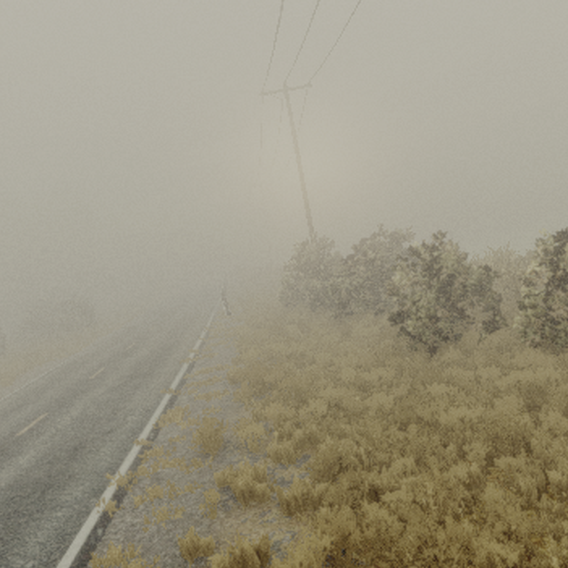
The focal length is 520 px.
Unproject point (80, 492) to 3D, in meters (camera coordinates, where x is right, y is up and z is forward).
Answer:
(-3.46, -3.49, 9.43)

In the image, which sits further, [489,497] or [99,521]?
[99,521]

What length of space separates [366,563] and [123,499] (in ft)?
15.9

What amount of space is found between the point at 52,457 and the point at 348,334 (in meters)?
9.73

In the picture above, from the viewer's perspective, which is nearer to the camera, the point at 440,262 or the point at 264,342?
the point at 440,262

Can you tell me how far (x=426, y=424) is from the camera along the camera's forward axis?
921cm

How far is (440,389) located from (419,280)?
4.78m

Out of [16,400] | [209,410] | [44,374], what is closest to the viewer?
[209,410]

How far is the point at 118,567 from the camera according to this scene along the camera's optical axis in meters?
7.19

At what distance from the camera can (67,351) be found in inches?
1271

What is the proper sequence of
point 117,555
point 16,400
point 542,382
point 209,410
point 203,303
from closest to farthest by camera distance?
point 117,555 < point 542,382 < point 209,410 < point 16,400 < point 203,303

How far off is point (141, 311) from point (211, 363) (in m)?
34.8

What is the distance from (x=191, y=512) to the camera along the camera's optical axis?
8213mm

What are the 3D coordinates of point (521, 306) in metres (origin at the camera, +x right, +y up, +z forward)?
(5.49, -0.48, 12.02)

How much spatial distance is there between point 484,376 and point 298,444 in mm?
3989

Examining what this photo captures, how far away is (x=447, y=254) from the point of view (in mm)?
13408

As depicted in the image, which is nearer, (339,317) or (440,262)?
(440,262)

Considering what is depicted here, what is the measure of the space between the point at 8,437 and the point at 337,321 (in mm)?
11130

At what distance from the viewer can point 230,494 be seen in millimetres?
8488

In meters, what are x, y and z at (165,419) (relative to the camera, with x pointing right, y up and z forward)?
(-2.77, -3.12, 12.78)

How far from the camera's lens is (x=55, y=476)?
1039cm

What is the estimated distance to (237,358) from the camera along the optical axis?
688 inches
